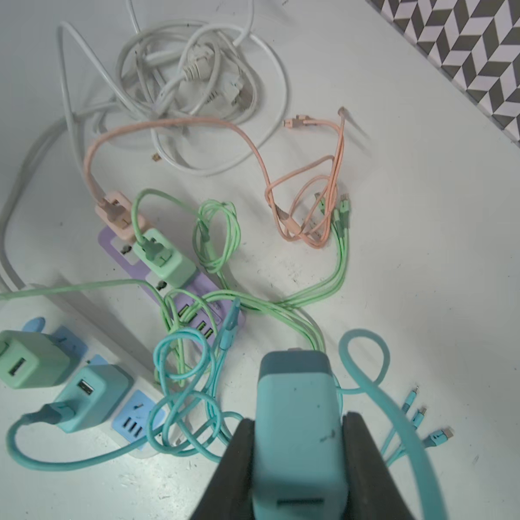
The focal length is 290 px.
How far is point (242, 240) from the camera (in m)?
0.324
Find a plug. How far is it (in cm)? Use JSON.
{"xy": [31, 365], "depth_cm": 21.5}
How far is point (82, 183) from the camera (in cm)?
32.7
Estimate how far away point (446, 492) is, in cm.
27.3
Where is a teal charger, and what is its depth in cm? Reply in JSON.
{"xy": [300, 481], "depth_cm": 7.3}
